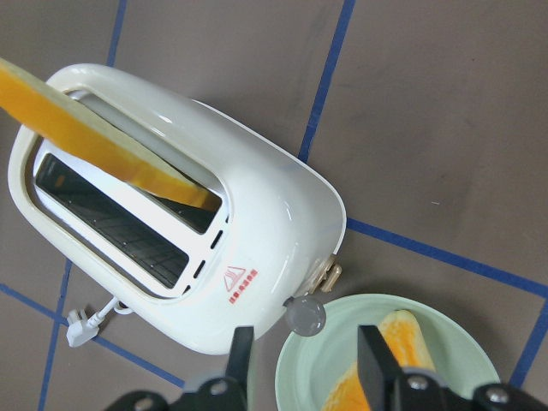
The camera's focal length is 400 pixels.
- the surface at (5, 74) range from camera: 6.9 inches
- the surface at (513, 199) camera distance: 12.9 inches
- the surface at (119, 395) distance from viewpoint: 19.1 inches
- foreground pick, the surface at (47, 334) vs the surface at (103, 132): the surface at (103, 132)
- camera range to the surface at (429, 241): 13.9 inches
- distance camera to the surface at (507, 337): 13.3 inches
